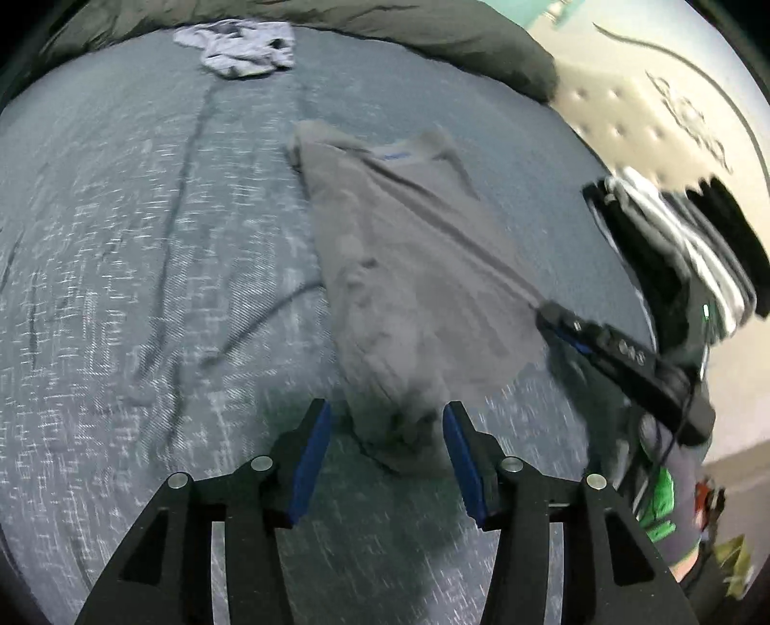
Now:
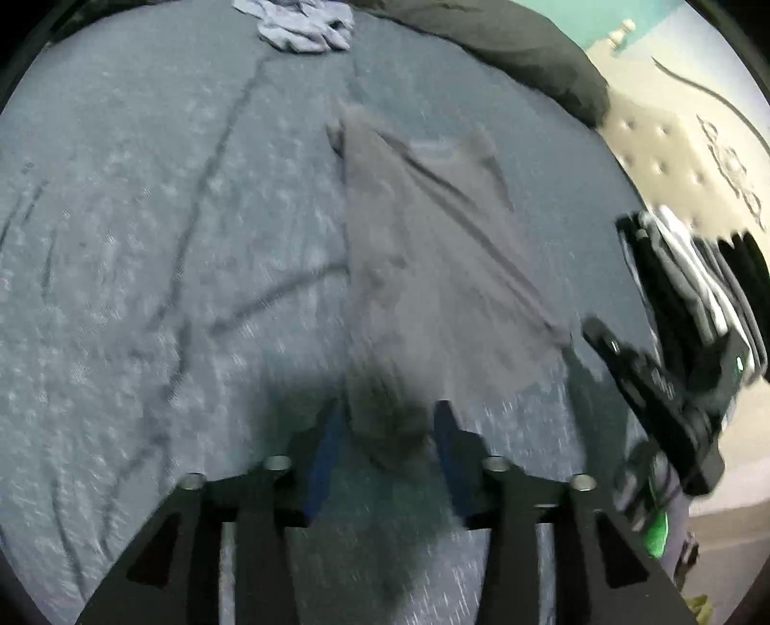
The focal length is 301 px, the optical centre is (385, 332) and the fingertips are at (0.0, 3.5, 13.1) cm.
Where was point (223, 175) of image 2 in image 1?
[188, 212]
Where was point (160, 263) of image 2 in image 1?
[141, 310]
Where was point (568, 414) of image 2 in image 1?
[567, 388]
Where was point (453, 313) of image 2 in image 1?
[436, 307]
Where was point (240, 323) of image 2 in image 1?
[228, 355]
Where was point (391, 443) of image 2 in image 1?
[399, 448]
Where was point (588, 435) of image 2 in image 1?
[590, 404]
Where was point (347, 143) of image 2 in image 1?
[305, 160]
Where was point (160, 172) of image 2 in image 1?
[127, 218]
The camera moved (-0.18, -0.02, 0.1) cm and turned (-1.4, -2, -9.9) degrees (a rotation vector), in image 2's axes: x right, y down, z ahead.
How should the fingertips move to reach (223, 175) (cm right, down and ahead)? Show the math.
In image 1: (188, 212)
Lens distortion: too large to triangulate
Estimated depth ~ 17.2 cm
Right of the camera ~ -11.7 cm
Down from the camera ~ -11.3 cm
Offset = (right, down, depth) - fingertips = (-11.7, -11.3, 17.2) - (0.0, 3.5, 13.1) = (-11.7, -14.8, 4.1) cm
Between the fingers? no
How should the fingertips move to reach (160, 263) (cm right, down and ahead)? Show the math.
In image 1: (141, 310)
Lens distortion: too large to triangulate
Estimated depth ~ 14.1 cm
Right of the camera ~ -13.6 cm
Down from the camera ~ -4.2 cm
Offset = (right, down, depth) - fingertips = (-13.6, -4.2, 14.1) - (0.0, 3.5, 13.1) = (-13.6, -7.7, 1.0) cm
Between the fingers? no
